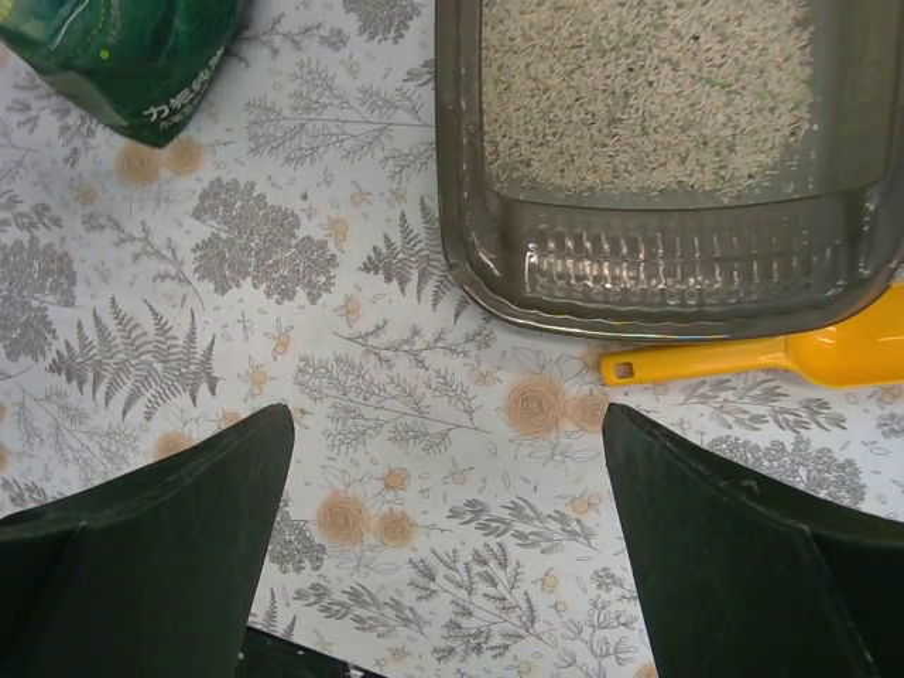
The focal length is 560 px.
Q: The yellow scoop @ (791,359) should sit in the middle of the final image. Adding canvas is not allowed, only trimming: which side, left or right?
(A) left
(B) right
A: (A) left
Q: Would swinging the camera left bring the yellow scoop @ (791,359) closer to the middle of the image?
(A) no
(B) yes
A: (A) no
